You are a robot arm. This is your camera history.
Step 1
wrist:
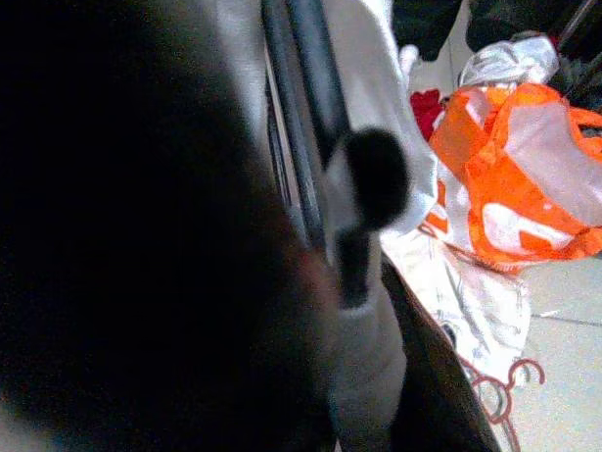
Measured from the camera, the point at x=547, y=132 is 27.3in away.
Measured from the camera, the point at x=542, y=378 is 30.6in away.
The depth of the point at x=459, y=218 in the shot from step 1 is 30.5in.
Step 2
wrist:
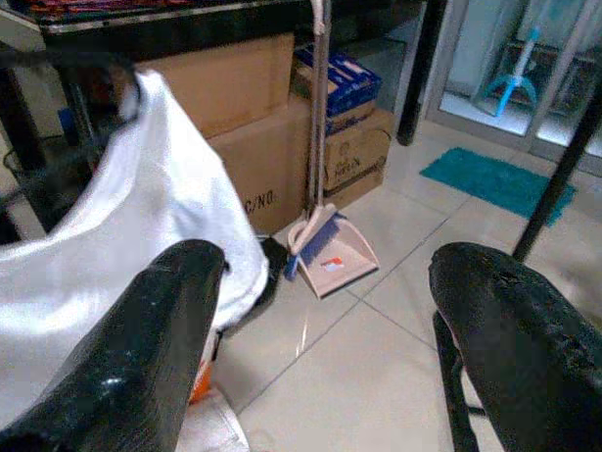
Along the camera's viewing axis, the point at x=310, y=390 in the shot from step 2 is 35.1in out.
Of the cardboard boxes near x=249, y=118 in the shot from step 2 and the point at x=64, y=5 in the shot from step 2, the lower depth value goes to the point at x=64, y=5 in the shot from step 2.
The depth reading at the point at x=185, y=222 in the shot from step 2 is 13.1in.
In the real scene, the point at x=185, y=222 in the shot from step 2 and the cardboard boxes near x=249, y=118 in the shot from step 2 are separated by 29.1in, point to point.
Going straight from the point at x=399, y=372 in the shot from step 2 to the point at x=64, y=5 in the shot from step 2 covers 39.3in.
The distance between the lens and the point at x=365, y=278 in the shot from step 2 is 45.5in.
